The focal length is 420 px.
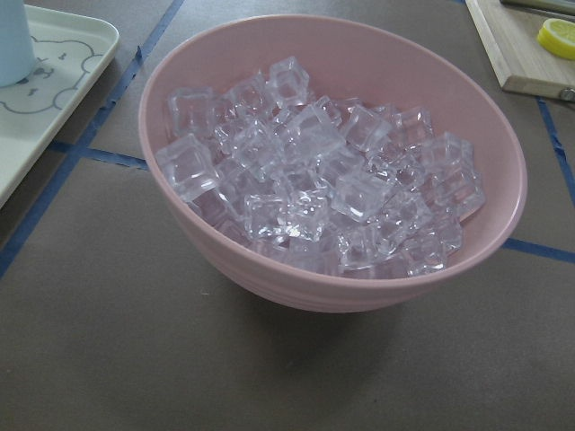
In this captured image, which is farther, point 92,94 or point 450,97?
point 92,94

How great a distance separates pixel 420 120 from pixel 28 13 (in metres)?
0.37

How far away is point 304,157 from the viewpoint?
244 millimetres

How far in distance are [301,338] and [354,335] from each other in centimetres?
3.2

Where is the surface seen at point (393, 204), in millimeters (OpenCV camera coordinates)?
(61, -8, 244)

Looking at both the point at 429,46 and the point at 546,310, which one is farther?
the point at 429,46

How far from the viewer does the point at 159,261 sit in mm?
261

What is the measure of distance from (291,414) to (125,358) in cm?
9.3

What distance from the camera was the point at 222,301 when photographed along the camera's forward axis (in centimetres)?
25.1

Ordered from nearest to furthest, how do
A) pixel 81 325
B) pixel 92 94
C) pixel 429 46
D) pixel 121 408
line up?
pixel 121 408 → pixel 81 325 → pixel 92 94 → pixel 429 46

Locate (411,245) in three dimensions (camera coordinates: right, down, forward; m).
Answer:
(0.068, 0.015, 0.230)

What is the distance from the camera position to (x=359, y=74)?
29.5cm

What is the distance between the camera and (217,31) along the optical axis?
0.26m

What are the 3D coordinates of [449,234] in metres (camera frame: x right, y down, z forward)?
(0.091, 0.009, 0.234)

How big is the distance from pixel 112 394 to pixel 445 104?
0.844 feet

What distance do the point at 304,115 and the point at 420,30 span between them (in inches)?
12.67

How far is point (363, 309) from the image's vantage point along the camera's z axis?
19.5 cm

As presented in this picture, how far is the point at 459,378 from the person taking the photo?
0.799 ft

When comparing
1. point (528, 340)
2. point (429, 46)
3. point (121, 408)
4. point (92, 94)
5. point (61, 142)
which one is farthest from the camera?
point (429, 46)

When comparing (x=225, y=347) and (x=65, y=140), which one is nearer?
(x=225, y=347)

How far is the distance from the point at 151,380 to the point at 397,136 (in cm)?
21.1

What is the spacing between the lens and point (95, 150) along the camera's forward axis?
0.31 metres

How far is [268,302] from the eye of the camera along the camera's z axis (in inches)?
10.04
